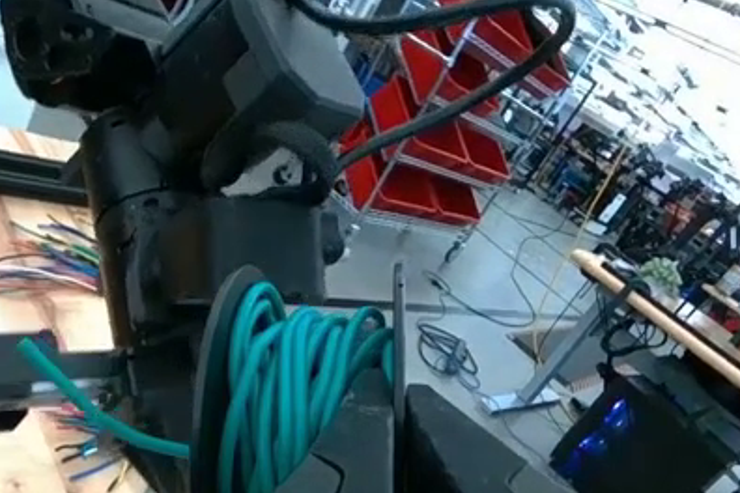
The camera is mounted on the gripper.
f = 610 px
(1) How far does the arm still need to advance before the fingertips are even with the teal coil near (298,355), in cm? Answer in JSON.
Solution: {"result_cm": 0.9}
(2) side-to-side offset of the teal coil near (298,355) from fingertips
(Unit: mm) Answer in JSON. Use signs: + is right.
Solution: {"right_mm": -19}
